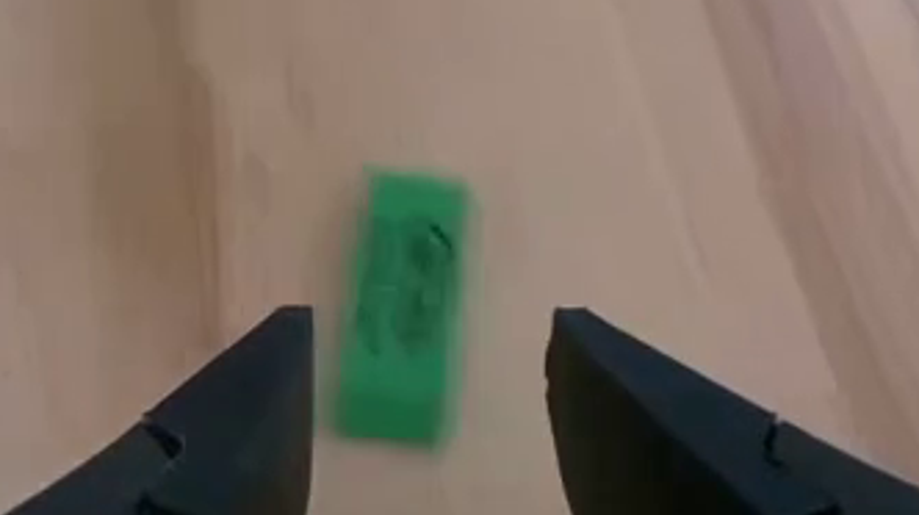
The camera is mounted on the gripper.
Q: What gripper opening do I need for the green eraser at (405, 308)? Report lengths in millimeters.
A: roughly 20mm
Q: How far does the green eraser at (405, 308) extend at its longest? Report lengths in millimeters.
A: roughly 48mm
